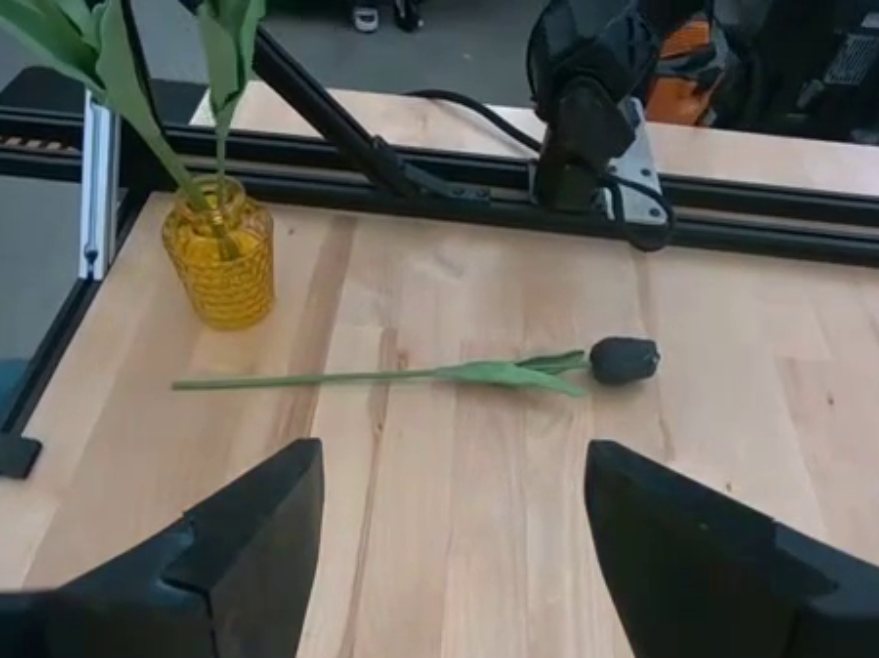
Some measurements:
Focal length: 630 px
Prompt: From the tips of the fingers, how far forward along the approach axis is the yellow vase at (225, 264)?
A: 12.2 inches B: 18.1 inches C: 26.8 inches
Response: A: 12.2 inches

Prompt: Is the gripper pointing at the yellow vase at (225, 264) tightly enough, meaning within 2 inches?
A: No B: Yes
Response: A: No

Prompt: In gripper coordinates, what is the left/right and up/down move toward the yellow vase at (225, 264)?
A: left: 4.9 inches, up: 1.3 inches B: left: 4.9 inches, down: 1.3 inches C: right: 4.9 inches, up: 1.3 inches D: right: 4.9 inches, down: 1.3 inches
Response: B: left: 4.9 inches, down: 1.3 inches

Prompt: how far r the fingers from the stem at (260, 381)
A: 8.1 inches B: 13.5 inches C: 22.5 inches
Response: B: 13.5 inches

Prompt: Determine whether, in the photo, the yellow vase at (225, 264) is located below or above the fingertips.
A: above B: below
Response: A: above

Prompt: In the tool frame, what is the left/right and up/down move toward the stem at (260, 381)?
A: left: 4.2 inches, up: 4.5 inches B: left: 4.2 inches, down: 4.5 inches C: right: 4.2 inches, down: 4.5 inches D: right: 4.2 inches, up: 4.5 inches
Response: B: left: 4.2 inches, down: 4.5 inches

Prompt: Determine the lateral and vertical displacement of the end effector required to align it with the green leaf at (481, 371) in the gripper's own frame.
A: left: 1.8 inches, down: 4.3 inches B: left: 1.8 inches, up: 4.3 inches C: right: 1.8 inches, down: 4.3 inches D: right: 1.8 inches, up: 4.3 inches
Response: C: right: 1.8 inches, down: 4.3 inches

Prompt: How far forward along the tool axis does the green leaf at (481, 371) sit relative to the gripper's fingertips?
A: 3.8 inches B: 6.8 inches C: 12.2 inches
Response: C: 12.2 inches

